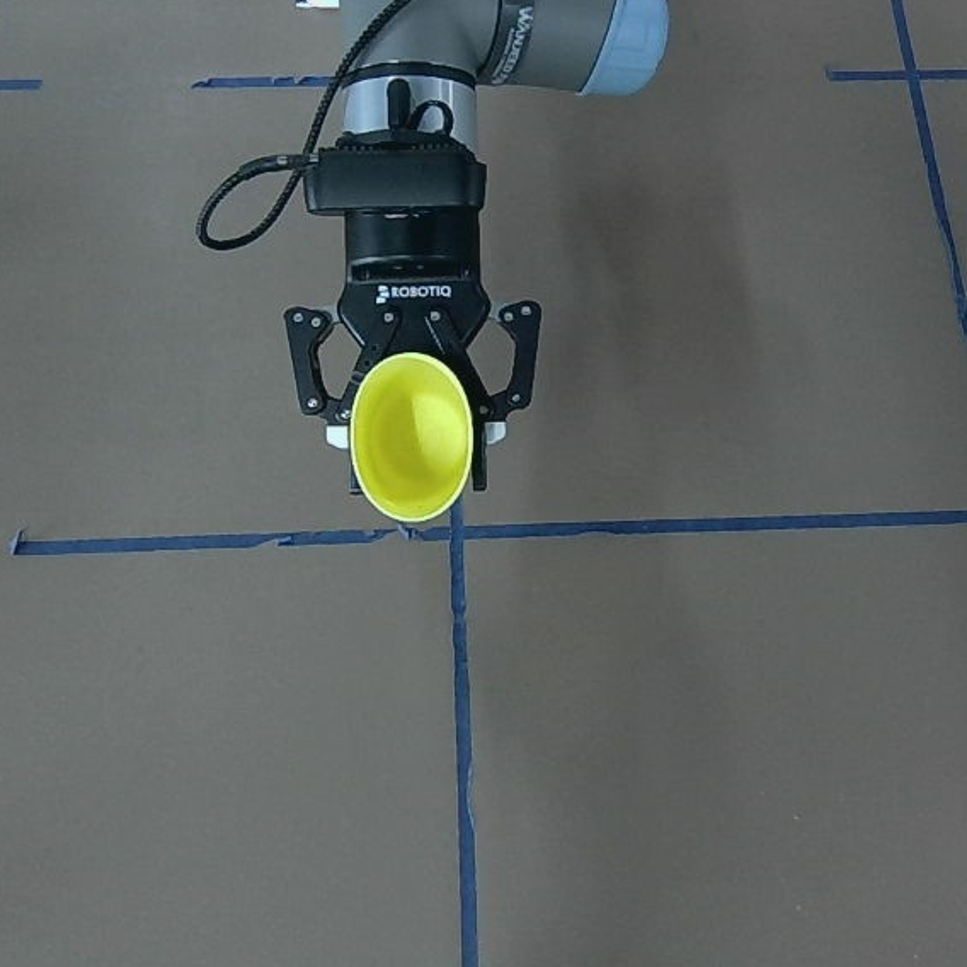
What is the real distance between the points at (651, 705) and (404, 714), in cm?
16.5
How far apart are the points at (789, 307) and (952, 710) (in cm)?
31.9
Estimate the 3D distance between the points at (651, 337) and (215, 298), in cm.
33.5
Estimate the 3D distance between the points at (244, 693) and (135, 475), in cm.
18.0
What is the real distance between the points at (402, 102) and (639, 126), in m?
0.406
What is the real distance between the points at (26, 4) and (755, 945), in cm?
93.1
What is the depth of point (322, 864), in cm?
74.2
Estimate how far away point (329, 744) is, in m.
0.775
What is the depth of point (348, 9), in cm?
63.9
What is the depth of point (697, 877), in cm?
74.8
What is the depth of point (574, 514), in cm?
84.5
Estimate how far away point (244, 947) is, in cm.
72.4
